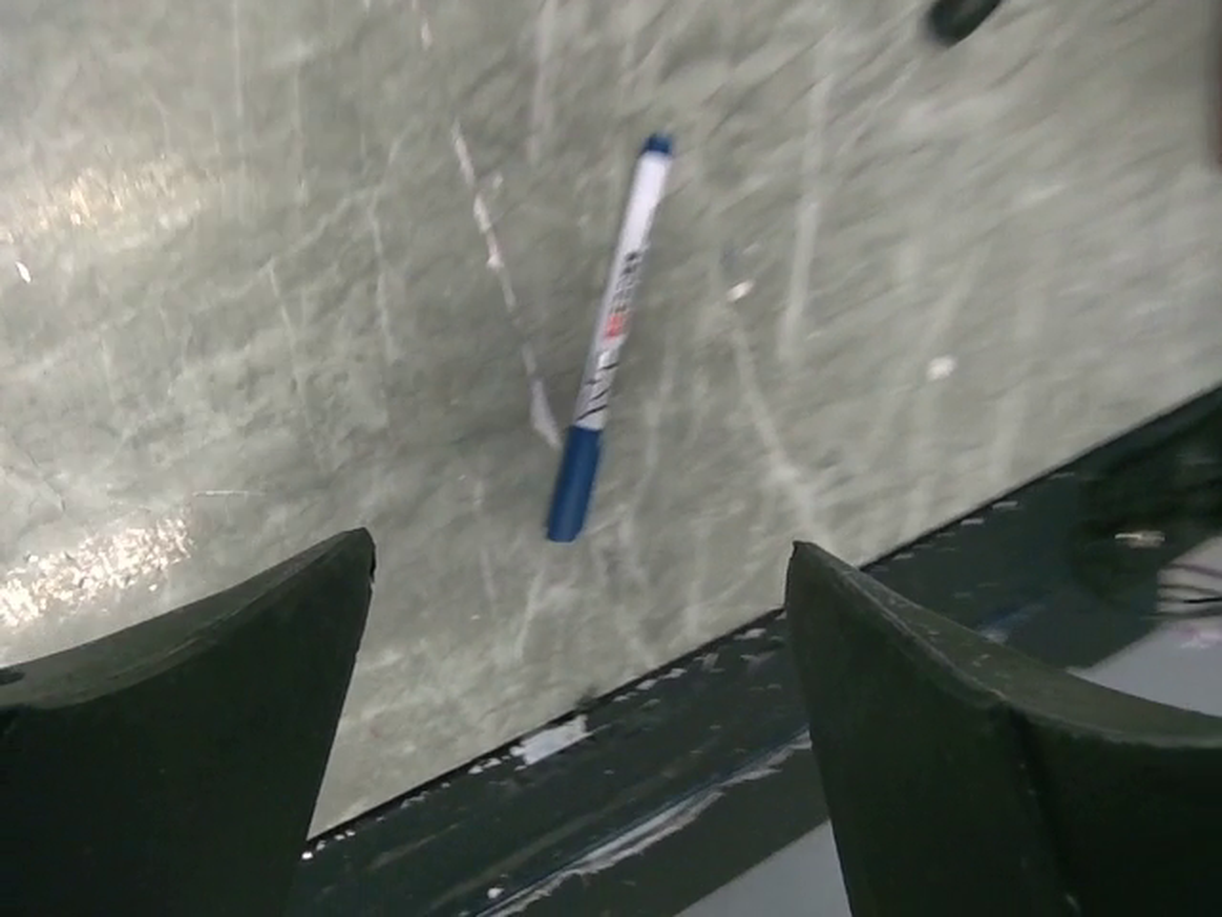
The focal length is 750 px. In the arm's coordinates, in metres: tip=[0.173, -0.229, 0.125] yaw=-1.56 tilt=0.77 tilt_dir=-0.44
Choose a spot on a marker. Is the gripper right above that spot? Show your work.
Marker: pixel (583, 444)
Going straight down, the gripper lands at: (459, 451)
Error right in the image ≈ 0.041 m
Error up in the image ≈ 0.002 m
Image right, in the arm's axes = (cos(yaw), sin(yaw)) = (cos(-1.56), sin(-1.56)) = (0.011, -1.000)
Image up, in the arm's axes = (-sin(yaw), cos(yaw)) = (1.000, 0.011)
Move = error right × image right + error up × image up = 0.041 × (0.011, -1.000) + 0.002 × (1.000, 0.011) = (0.002, -0.041) m
Goal = tip + move = (0.173, -0.229) + (0.002, -0.041) = (0.175, -0.270) m
Distance to move = √(0.002² + (-0.041)²) = 0.041 m
Lined up (within 0.02 m)? 0.041 ≥ 0.02, so no
